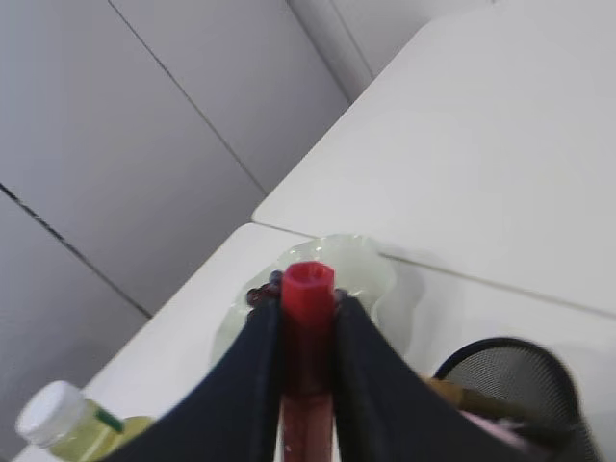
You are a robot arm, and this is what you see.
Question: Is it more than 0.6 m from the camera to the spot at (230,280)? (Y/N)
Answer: Y

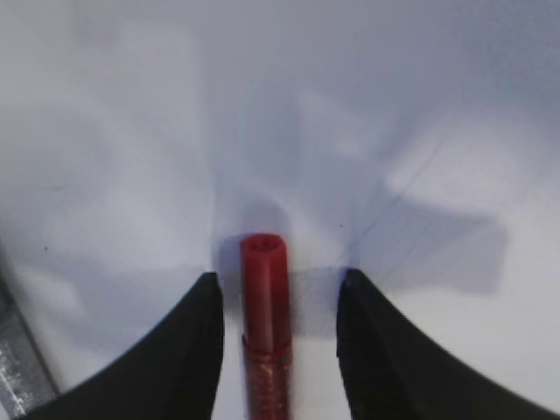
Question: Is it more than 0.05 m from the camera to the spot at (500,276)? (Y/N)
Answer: Y

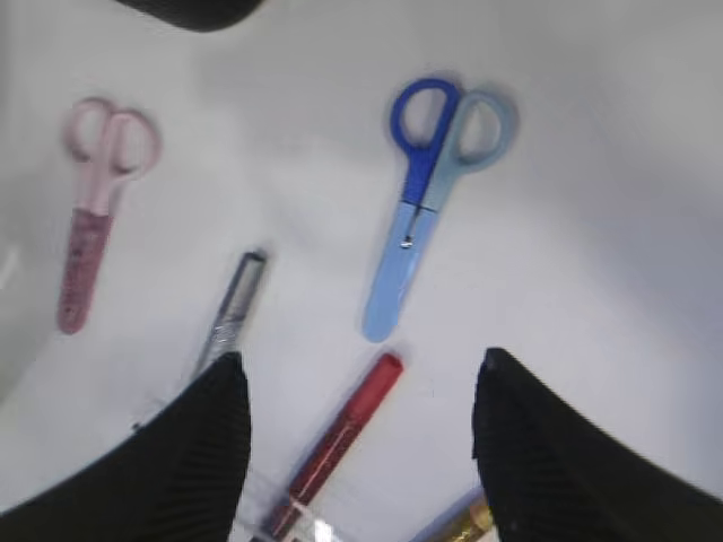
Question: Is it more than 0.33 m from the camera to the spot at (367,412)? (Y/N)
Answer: N

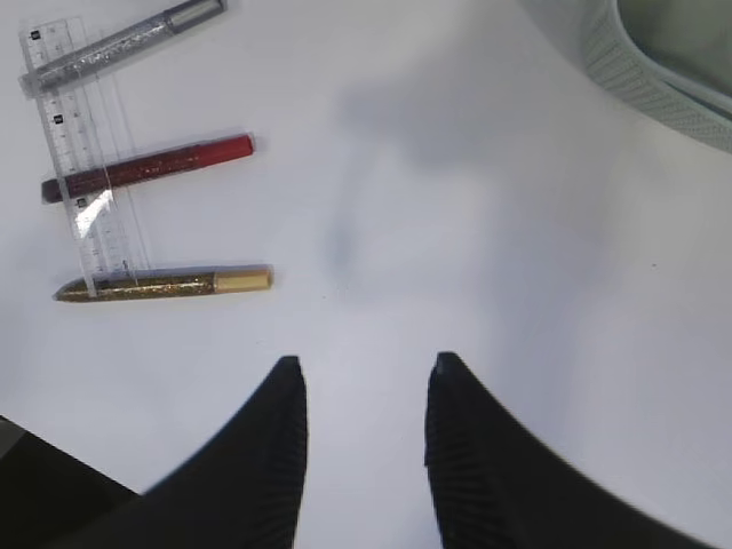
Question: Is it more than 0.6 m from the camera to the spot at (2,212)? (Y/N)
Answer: N

